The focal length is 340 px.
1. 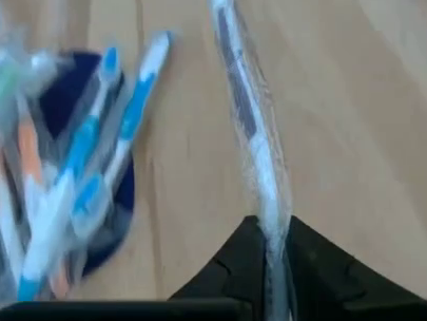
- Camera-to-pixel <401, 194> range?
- That's 185 millimetres.
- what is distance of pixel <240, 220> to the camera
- Looks like 187 millimetres.
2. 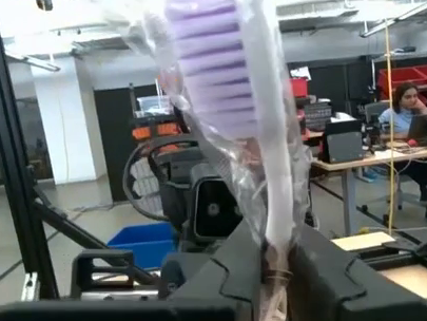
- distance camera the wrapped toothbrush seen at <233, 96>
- Maybe 82 millimetres.
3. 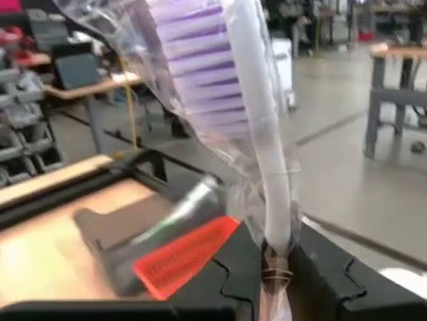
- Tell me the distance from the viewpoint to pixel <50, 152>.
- Roughly 2215 millimetres.
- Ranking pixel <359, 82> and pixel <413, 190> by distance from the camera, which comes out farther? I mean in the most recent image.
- I'd go with pixel <359, 82>.
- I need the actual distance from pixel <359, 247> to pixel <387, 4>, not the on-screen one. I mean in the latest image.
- Just about 3833 millimetres.
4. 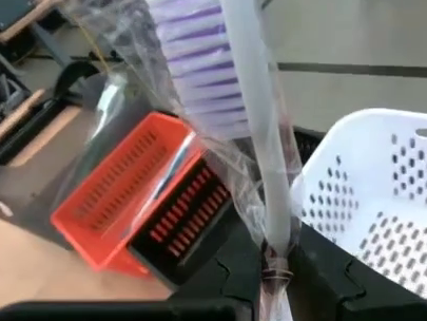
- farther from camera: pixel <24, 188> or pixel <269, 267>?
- Pixel <24, 188> sits farther back.
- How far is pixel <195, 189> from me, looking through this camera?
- About 299 millimetres.
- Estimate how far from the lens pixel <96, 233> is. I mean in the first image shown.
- About 176 millimetres from the camera.
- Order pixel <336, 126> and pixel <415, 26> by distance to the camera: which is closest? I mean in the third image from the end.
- That would be pixel <336, 126>.
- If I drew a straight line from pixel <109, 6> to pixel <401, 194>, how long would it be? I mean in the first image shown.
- About 291 millimetres, straight-line.
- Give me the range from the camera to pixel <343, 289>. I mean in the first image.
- 59 millimetres from the camera.
